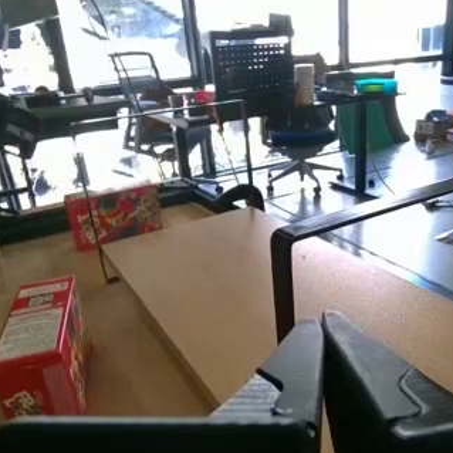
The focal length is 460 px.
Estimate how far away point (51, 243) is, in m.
0.670
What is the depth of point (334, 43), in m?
4.526
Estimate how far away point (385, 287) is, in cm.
39.3
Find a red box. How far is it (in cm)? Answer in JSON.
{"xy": [125, 208], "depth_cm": 63.8}
